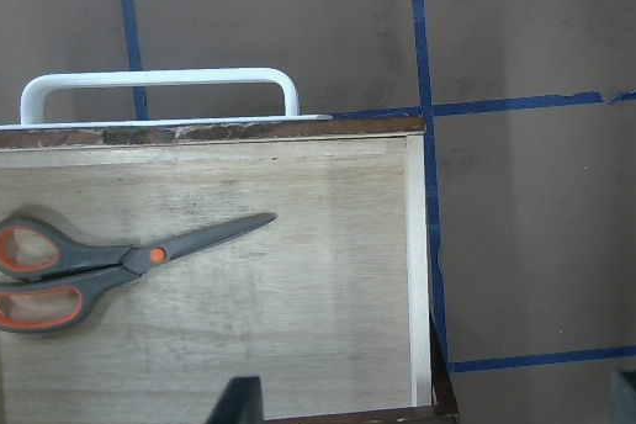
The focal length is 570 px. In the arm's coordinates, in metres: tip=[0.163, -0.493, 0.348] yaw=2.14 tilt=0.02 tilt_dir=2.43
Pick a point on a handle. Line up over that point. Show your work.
Handle: pixel (40, 88)
Where the gripper would land: (401, 231)
Error right in the image ≈ -0.218 m
Error up in the image ≈ 0.098 m
Image right, in the arm's axes = (cos(yaw), sin(yaw)) = (cos(2.14), sin(2.14)) = (-0.539, 0.842)
Image up, in the arm's axes = (-sin(yaw), cos(yaw)) = (-0.842, -0.539)
Move = error right * image right + error up * image up = -0.218 * (-0.539, 0.842) + 0.098 * (-0.842, -0.539) = (0.035, -0.236) m
New position = tip + move = (0.163, -0.493) + (0.035, -0.236) = (0.198, -0.729) m
Distance to move = sqrt(0.035^2 + (-0.236)^2) = 0.239 m
Lined up before the move (within 0.02 m)? 0.239 >= 0.02, so no
